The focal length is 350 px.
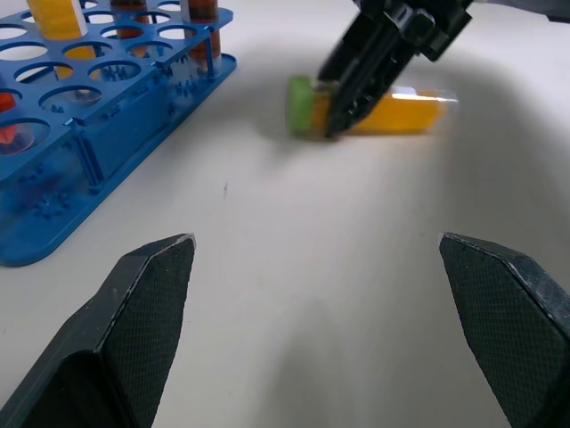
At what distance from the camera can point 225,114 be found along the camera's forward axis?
259 millimetres

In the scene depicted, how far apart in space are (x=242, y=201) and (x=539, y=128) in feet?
0.776

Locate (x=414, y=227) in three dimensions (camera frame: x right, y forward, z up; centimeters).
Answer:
(6.8, 18.5, -0.7)

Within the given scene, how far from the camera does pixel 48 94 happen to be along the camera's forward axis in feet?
0.579

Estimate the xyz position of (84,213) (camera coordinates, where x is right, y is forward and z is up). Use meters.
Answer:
(-0.102, 0.176, 0.001)

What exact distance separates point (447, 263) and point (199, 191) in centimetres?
14.0

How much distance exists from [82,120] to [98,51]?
0.092 metres

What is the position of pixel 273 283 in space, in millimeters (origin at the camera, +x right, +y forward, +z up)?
(-5, 155, -30)

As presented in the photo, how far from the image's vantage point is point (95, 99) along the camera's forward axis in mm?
178

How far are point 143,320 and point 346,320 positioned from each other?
9.5 centimetres

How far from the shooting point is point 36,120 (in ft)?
0.529

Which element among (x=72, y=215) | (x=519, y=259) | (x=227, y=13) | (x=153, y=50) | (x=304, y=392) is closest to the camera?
(x=519, y=259)

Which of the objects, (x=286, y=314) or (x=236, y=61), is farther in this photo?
(x=236, y=61)

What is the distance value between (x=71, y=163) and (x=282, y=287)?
141 millimetres

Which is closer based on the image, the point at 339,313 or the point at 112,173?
the point at 339,313

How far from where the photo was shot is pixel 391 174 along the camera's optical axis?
0.215m

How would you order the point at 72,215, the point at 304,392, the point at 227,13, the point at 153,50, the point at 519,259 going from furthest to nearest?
the point at 227,13 → the point at 153,50 → the point at 72,215 → the point at 304,392 → the point at 519,259

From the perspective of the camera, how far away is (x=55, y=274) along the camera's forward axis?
155 millimetres

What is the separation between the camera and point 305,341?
137 millimetres

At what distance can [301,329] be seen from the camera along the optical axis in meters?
0.141

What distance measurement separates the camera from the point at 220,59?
0.294 m

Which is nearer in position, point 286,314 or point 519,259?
point 519,259

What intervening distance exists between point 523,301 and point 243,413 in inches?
3.66
